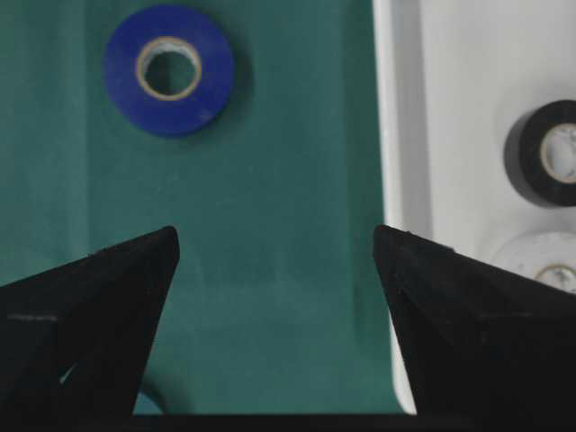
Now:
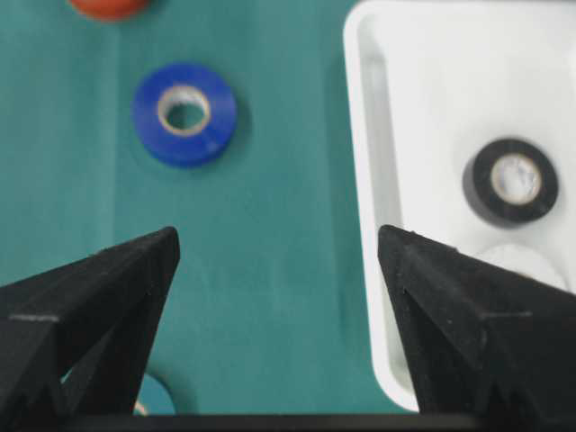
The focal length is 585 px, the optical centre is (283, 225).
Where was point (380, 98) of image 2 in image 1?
[410, 46]
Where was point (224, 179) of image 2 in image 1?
[220, 152]
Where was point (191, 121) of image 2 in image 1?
[178, 80]
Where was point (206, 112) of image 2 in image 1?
[197, 69]
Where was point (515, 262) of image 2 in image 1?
[559, 255]
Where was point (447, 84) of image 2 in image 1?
[494, 26]
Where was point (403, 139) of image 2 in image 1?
[436, 100]
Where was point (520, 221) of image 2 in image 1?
[569, 205]
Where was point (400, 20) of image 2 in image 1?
out of view
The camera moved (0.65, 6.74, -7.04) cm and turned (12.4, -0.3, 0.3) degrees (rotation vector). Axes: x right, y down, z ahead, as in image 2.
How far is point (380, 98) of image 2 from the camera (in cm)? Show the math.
In image 1: (410, 46)
Lens distortion: small
Corrected for the turn = (410, 46) rotated by (-12.4, 0.3, -0.3) degrees = (407, 177)
Shift in y = 177 - 98 = 79 px
Pixels from centre = 177 - 225 = -48 px
Depth = (focal length * move down - pixels from centre * move ahead) / shift = (585 * 6.74 - (-48) * (-7.04)) / 79 = (3942.9 - 337.92) / 79 = 3604.98 / 79 = 45.6 cm
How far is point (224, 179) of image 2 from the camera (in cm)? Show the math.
In image 1: (220, 152)
Lens distortion: small
Corrected for the turn = (220, 152) rotated by (-12.4, 0.3, -0.3) degrees = (223, 279)
Shift in y = 279 - 179 = 100 px
Pixels from centre = 279 - 225 = 54 px
Depth = (focal length * move down - pixels from centre * move ahead) / shift = (585 * 6.74 - 54 * (-7.04)) / 100 = (3942.9 - (-380.16)) / 100 = 4323.06 / 100 = 43.2 cm
